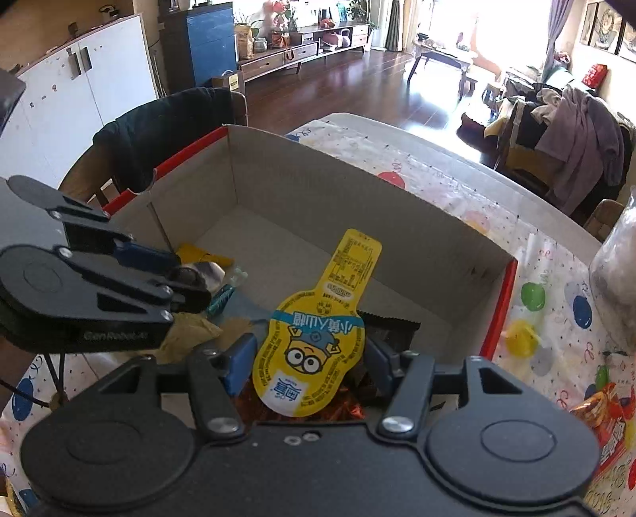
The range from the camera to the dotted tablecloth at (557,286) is 28.7 cm.
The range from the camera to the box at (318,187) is 25.1 cm.
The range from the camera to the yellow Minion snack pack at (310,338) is 14.5 cm.
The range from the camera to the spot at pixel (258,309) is 25.5 cm.
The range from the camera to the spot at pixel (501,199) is 37.5 cm.
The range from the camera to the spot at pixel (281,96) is 224.3 cm.
